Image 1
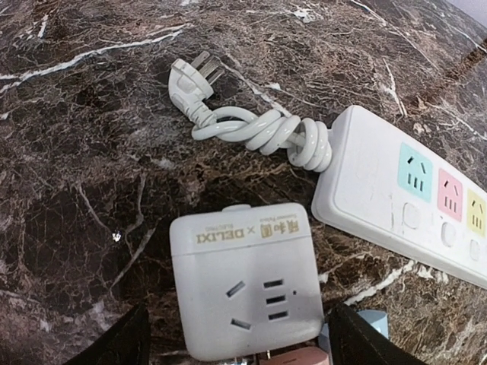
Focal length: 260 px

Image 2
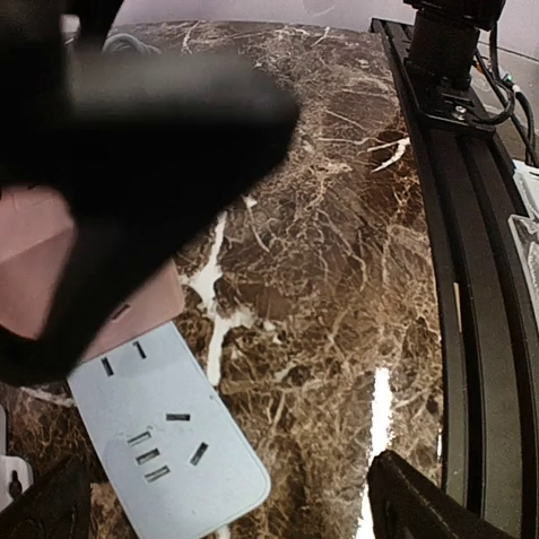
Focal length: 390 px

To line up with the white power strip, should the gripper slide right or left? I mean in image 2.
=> Left.
